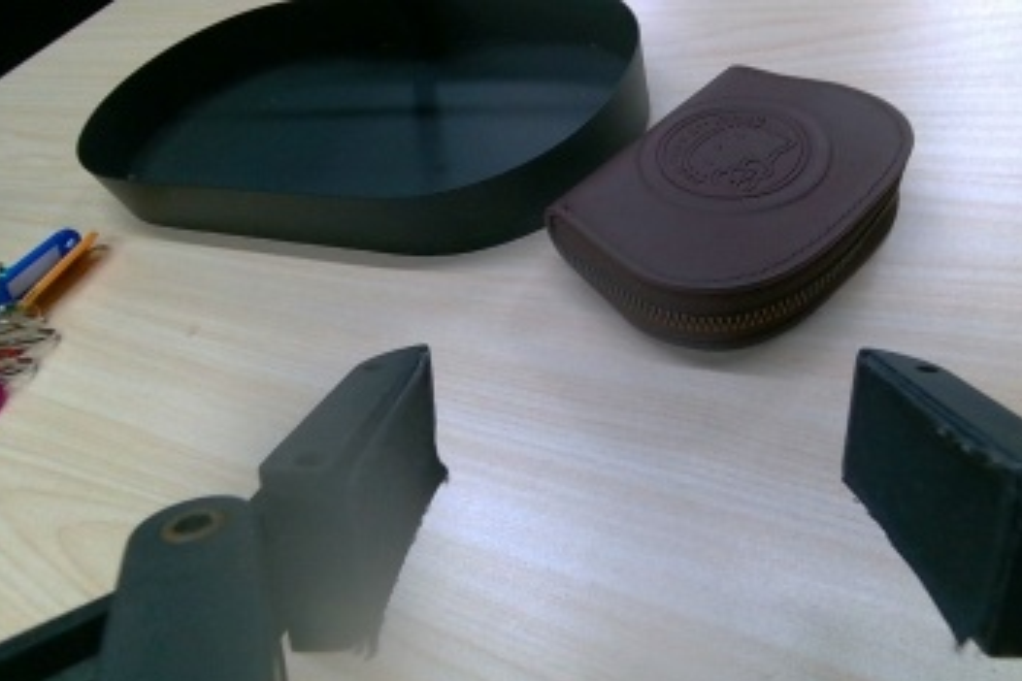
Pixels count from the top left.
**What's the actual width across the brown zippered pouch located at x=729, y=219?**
I'd put it at 10.8 cm.

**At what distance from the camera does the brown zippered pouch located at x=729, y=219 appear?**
It's about 18.2 cm away.

